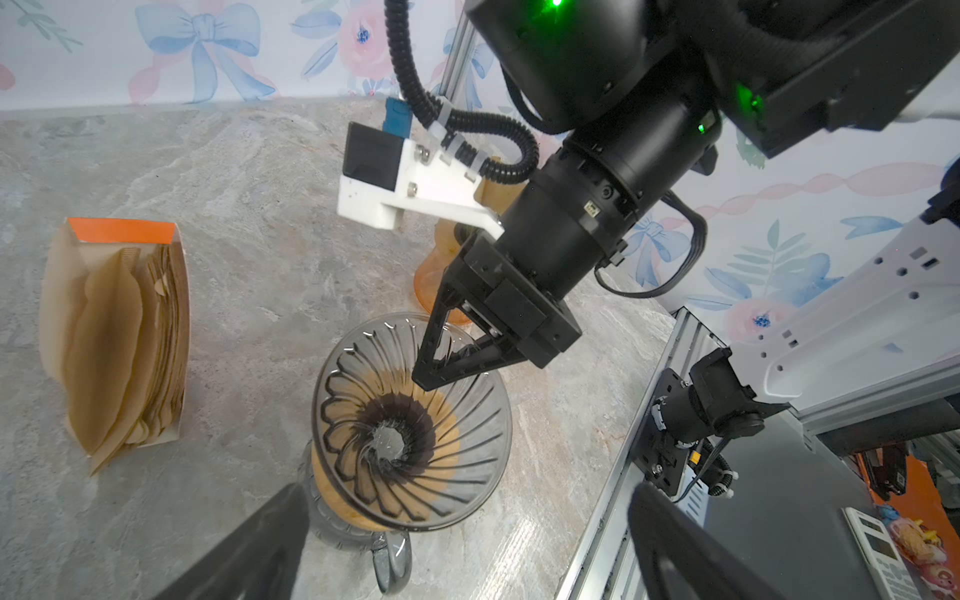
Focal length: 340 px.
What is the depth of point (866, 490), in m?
0.610
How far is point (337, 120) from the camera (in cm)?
58.6
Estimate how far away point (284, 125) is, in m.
0.523
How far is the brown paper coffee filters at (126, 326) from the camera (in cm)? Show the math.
Real size ≈ 13.2 cm
Edges: (126, 248), (126, 447)
Size in pixels = 447 - 248 = 199 px
Distance = focal length * real size / size in pixels = 340 * 13.2 / 199 = 22.6 cm
